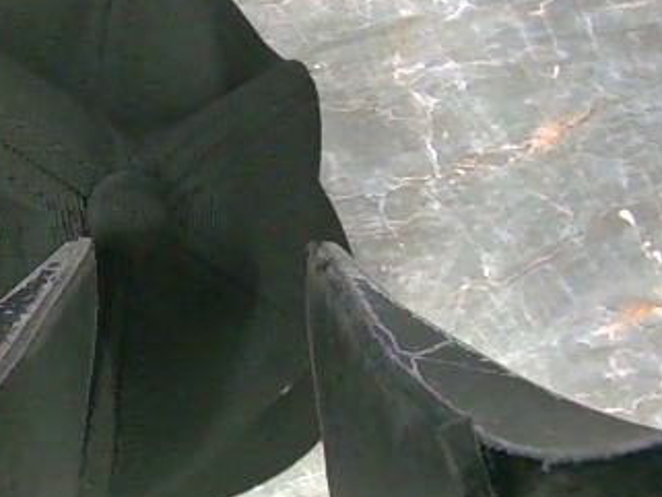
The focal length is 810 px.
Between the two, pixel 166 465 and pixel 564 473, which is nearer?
pixel 564 473

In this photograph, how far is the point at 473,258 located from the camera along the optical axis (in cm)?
43.0

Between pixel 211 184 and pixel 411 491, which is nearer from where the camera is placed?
pixel 411 491

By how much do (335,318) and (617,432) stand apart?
0.158ft

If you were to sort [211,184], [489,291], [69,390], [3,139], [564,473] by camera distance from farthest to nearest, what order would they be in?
1. [489,291]
2. [211,184]
3. [3,139]
4. [69,390]
5. [564,473]

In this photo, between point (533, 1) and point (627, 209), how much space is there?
12.6 cm

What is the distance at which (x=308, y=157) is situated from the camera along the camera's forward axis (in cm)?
21.3

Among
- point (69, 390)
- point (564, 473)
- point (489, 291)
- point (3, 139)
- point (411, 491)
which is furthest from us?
point (489, 291)

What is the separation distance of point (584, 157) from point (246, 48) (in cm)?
27.6

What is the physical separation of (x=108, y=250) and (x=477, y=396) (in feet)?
0.32

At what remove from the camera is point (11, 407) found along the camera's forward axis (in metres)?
0.08

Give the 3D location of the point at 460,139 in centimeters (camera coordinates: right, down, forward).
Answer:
(6.8, -5.9, 44.3)

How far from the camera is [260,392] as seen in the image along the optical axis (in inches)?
8.29

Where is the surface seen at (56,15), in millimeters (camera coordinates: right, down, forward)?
(-66, -56, 183)

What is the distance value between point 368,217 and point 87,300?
30.9cm

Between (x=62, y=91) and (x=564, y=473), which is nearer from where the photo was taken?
(x=564, y=473)

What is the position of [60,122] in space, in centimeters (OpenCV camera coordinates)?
(-5.7, -2.6, 16.2)

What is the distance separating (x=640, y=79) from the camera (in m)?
0.45

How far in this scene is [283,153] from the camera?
20.4cm

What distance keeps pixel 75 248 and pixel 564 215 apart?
343 mm

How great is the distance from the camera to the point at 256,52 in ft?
0.72

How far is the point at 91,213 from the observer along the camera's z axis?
15.9 centimetres

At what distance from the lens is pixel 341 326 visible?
11.0 cm
